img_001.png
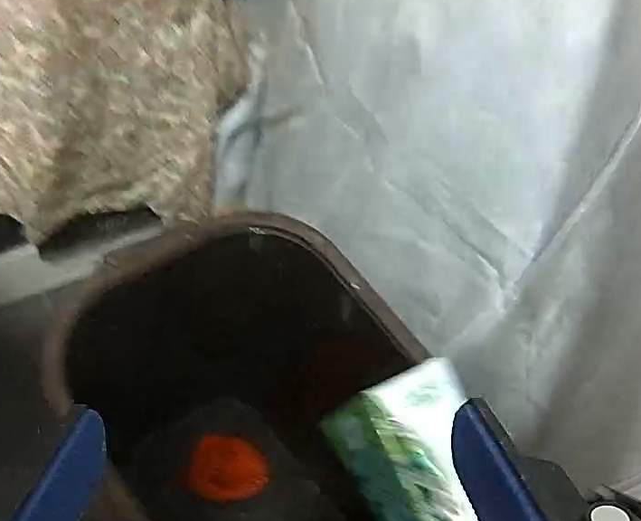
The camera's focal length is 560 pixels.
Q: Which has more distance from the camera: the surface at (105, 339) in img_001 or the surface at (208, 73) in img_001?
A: the surface at (208, 73) in img_001
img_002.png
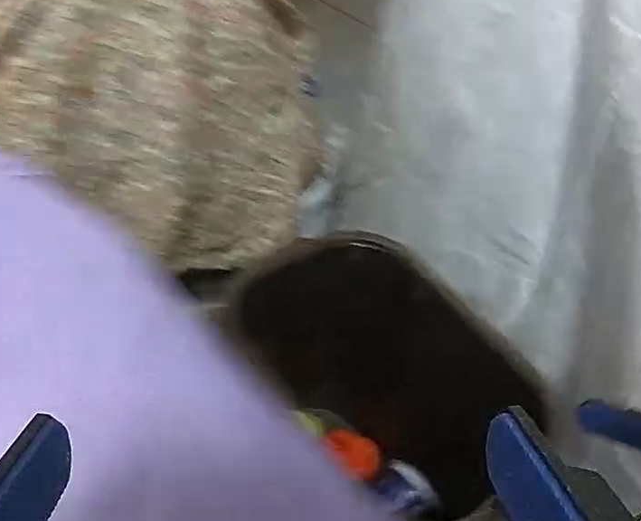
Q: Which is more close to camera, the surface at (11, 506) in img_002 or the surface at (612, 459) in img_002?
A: The nearer one is the surface at (11, 506) in img_002.
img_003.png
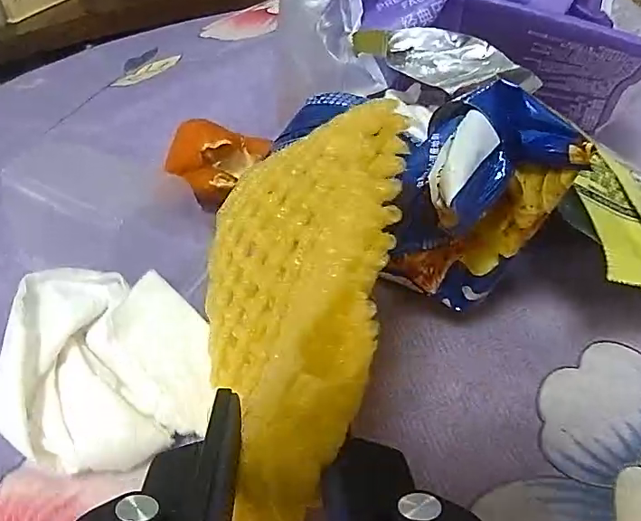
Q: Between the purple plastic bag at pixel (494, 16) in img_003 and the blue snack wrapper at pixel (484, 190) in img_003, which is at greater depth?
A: My answer is the purple plastic bag.
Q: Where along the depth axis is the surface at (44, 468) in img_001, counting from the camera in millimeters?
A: It's roughly 79 millimeters from the lens.
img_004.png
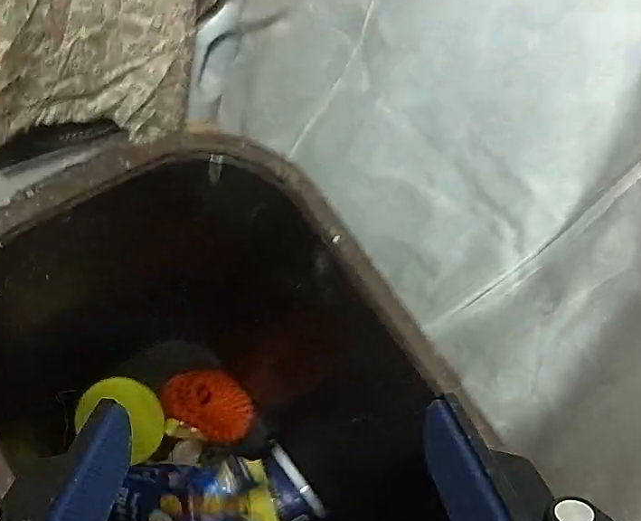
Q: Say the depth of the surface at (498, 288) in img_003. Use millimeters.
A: 195 millimeters, roughly.
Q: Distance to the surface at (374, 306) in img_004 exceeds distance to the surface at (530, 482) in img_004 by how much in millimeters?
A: Estimated 199 millimeters.
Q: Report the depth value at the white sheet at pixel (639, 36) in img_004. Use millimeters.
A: Depth: 200 millimeters.
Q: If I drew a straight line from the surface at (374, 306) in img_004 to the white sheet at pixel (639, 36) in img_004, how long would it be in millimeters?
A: My estimate is 185 millimeters.
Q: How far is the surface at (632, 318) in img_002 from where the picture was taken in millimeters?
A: It's about 400 millimeters away.
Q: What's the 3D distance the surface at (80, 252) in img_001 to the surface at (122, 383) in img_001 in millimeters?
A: 541 millimeters
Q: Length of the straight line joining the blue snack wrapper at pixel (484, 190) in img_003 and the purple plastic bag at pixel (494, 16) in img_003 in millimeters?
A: Best guess: 99 millimeters.
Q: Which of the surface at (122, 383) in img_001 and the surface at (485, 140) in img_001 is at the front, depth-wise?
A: The surface at (485, 140) in img_001, it seems.
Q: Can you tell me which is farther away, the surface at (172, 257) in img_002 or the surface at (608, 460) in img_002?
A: The surface at (172, 257) in img_002 lies farther out.
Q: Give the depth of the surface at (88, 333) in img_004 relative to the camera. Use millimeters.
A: Approximately 366 millimeters.
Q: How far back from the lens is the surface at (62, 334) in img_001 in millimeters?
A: I'd estimate 303 millimeters.
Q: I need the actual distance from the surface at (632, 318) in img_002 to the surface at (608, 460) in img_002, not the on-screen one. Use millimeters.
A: About 134 millimeters.
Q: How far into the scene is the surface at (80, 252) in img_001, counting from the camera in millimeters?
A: Its depth is about 870 millimeters.
